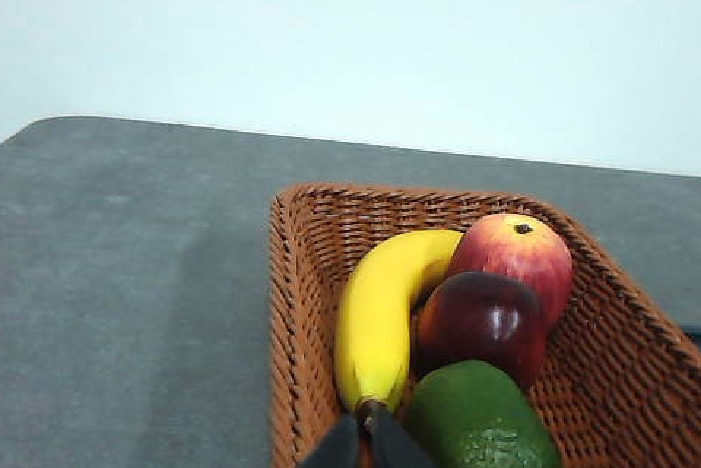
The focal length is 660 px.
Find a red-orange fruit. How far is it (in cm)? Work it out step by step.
Position in the image: (516, 253)
Edges: (466, 232), (571, 290)
Size in the image = √((571 - 466)² + (290 - 232)²) = 120 px
Physical size ≈ 6.5 cm
Depth = focal length × physical size / size in the image = 660 × 6.5 / 120 = 35.8 cm
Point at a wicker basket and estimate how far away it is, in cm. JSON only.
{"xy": [647, 363], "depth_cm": 32.0}
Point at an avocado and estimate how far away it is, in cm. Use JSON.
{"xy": [487, 443], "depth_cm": 23.5}
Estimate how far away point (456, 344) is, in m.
0.314
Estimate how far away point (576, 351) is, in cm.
36.6
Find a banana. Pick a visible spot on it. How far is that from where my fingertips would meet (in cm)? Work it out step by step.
Where the fingertips would meet: at (371, 434), depth ≈ 12.3 cm
Banana: at (383, 315), depth ≈ 32.7 cm
Forward = object depth - fingertip depth = 32.7 - 12.3 = 20.4 cm
Right of the fingertips ≈ 0.8 cm
Down from the fingertips ≈ -1.0 cm
Distance = √(forward² + right² + down²) = √(20.4² + 0.8² + (-1.0)²) = 20.4 cm
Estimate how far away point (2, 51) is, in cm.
66.7
